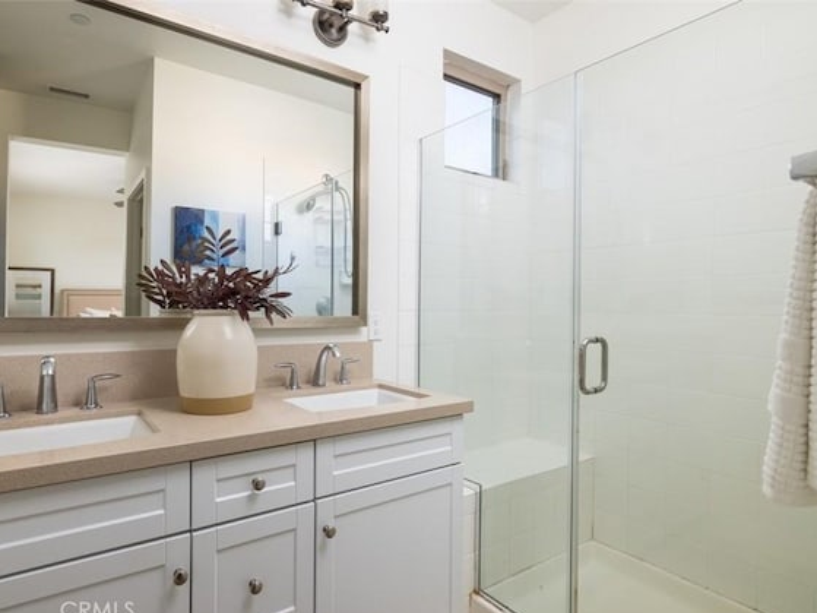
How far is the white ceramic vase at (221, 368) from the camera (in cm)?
130.2
